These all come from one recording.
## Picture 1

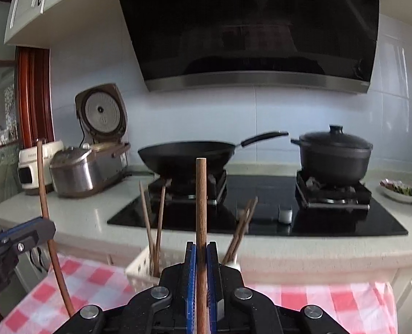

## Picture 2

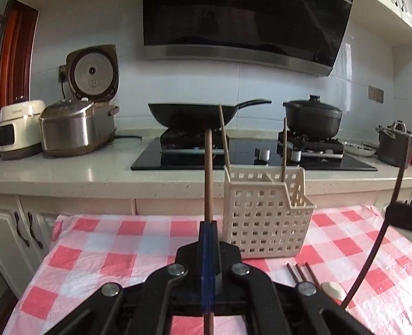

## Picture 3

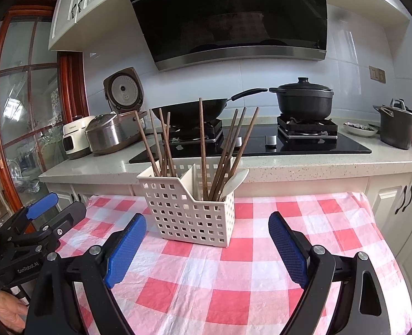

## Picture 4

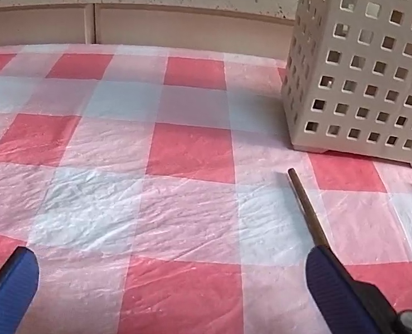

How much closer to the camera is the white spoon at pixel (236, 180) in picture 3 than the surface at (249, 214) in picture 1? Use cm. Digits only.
6.7
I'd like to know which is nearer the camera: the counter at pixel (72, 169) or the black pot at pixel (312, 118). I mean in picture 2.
counter
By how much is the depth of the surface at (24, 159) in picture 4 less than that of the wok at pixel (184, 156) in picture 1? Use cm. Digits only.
36.3
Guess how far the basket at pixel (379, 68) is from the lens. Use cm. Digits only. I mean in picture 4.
19.8
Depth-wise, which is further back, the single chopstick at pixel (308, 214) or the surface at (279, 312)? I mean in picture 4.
single chopstick at pixel (308, 214)
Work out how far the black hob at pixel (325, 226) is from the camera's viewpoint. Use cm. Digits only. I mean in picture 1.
47.3
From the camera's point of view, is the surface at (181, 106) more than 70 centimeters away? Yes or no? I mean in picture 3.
no
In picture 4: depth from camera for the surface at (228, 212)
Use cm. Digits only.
19.7
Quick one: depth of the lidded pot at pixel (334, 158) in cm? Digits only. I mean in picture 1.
52.1
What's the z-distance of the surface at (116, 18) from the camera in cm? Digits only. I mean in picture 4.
33.1
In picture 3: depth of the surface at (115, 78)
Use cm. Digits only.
81.0
